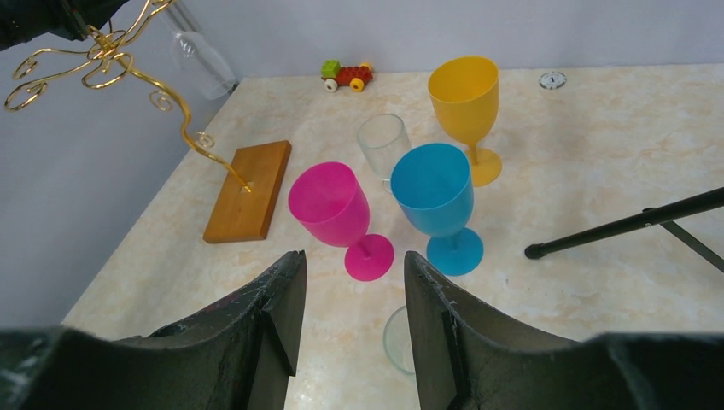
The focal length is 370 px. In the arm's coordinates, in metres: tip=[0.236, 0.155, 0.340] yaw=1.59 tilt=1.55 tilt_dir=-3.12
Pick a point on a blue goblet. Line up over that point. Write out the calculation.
Blue goblet: at (430, 181)
Spot straight below the gripper: below the picture
Error right in the picture: about 0.021 m
Error up in the picture: about 0.210 m
Picture right, in the arm's axes = (cos(yaw), sin(yaw)) = (cos(1.59), sin(1.59)) = (-0.019, 1.000)
Picture up, in the arm's axes = (-sin(yaw), cos(yaw)) = (-1.000, -0.019)
Move = error right * picture right + error up * picture up = 0.021 * (-0.019, 1.000) + 0.210 * (-1.000, -0.019) = (-0.210, 0.017) m
Target = tip + move = (0.236, 0.155) + (-0.210, 0.017) = (0.026, 0.172) m
Distance to move = sqrt((-0.210)^2 + 0.017^2) = 0.211 m
Lined up before the move (within 0.02 m)? 0.211 >= 0.02, so no
